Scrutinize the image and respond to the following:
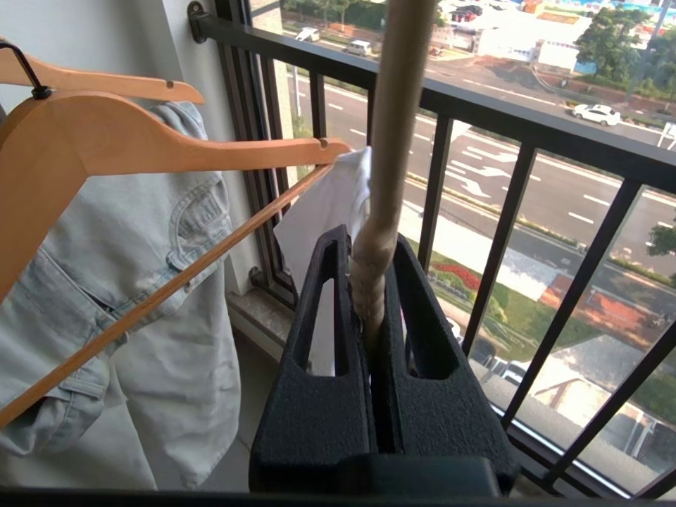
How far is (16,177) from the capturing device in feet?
0.777

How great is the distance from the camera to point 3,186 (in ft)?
0.767

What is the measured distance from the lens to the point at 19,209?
0.810ft

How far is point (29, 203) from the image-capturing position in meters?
0.250

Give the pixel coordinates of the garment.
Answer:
[325,210]

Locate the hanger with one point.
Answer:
(391, 126)
